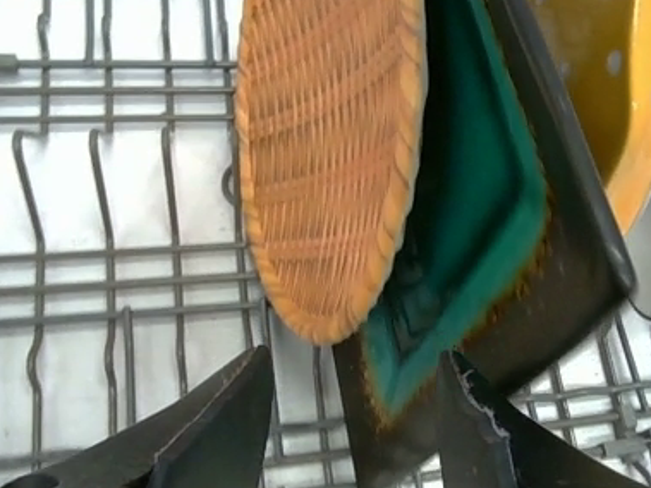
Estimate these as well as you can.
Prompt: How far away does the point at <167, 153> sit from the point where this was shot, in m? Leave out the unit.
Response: 0.335

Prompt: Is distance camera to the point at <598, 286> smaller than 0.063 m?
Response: no

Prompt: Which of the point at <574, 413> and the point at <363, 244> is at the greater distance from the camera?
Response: point at <574, 413>

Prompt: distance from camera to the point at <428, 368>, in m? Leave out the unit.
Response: 0.196

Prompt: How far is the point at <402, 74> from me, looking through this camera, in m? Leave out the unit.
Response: 0.172

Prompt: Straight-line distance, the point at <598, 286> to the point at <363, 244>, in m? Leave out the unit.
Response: 0.107

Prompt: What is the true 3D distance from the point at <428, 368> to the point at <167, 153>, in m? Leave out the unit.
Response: 0.192

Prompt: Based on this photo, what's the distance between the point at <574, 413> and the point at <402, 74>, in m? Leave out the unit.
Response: 0.207

